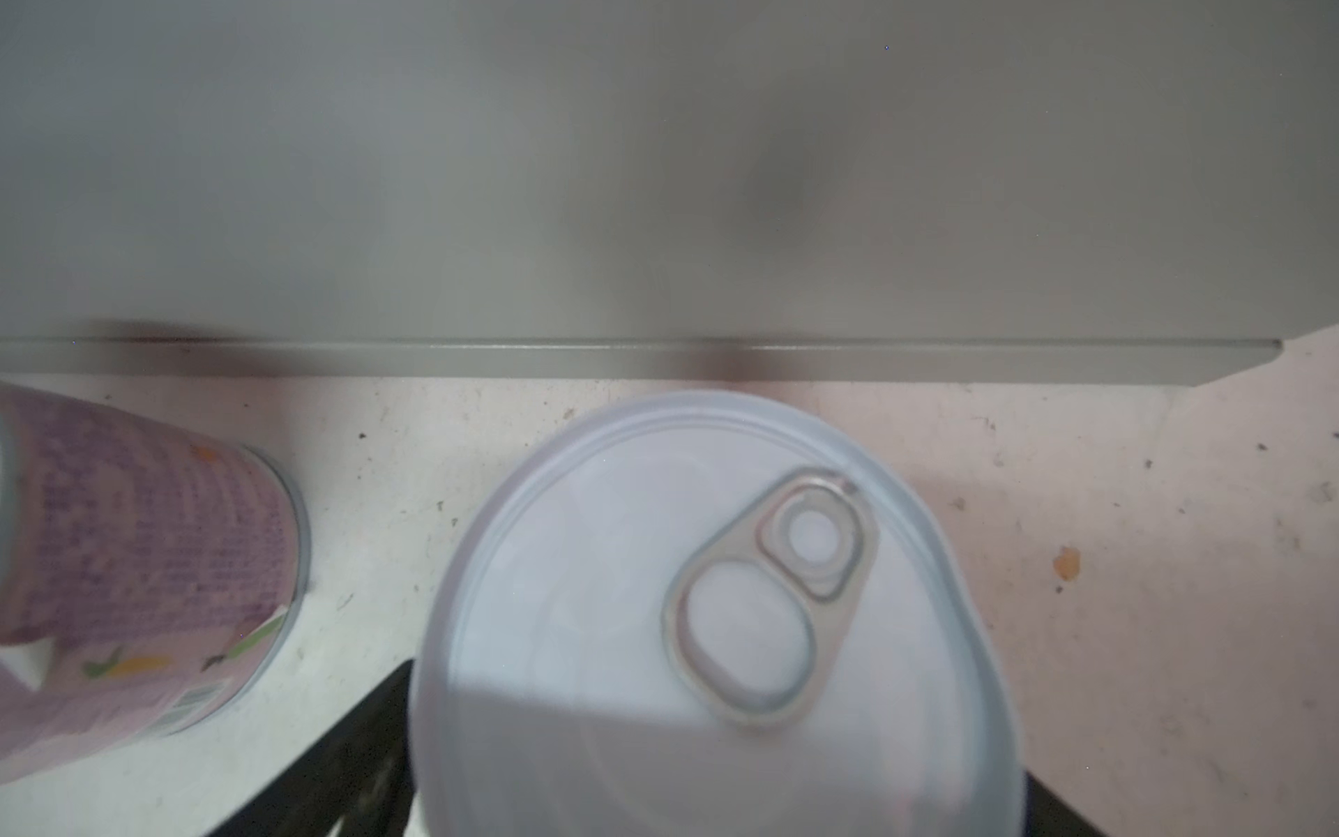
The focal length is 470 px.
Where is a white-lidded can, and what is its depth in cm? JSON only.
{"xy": [704, 655], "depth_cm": 6.2}
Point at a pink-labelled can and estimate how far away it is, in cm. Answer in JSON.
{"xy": [155, 538], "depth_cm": 9.0}
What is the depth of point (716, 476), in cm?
6.7
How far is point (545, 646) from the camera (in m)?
0.06
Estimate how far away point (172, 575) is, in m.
0.09
